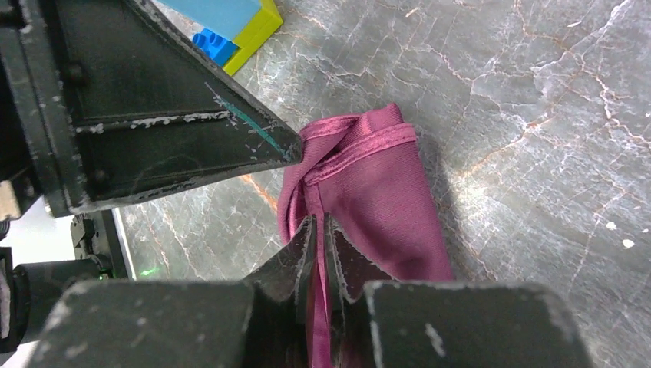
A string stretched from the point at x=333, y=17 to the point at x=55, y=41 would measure 15 cm.
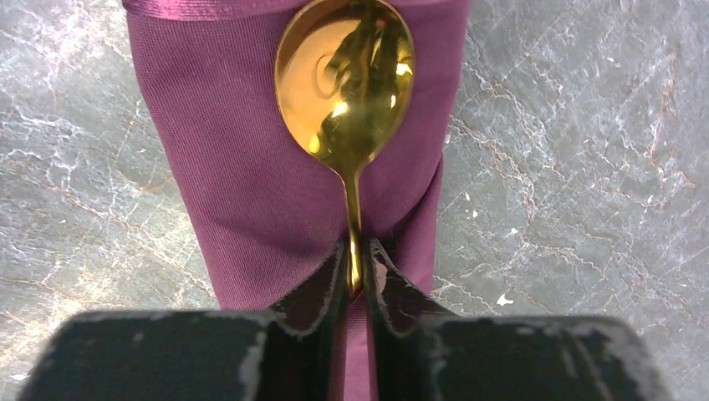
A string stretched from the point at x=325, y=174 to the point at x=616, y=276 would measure 19 cm.
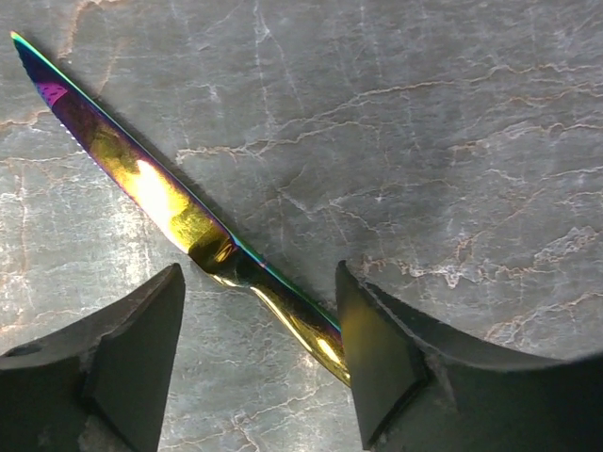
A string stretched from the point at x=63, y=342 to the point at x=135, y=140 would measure 9 cm.
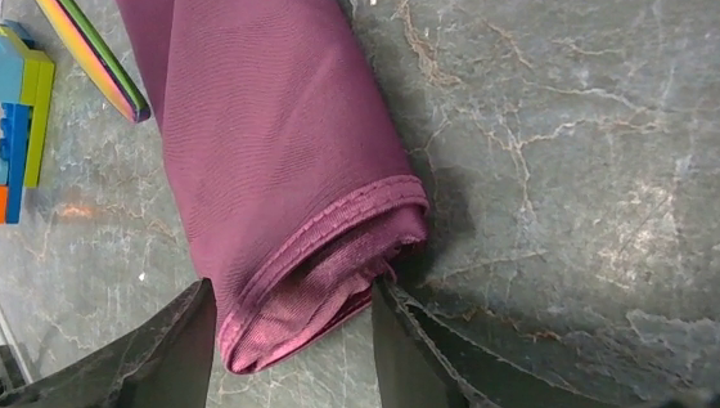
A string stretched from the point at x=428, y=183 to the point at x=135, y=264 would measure 18 cm.
